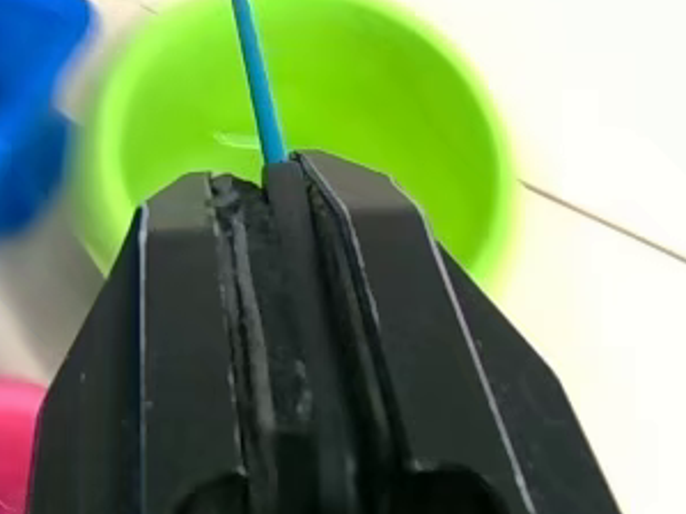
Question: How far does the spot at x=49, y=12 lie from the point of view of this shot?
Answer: 23.0 cm.

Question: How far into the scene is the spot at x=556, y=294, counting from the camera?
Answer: 32.7 cm.

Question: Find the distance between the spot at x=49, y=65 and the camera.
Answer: 22.5 cm.

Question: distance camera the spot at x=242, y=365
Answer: 6.4 cm.

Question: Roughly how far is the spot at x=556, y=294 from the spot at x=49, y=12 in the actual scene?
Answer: 19.5 cm.

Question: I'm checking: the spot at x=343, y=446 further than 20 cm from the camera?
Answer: No.

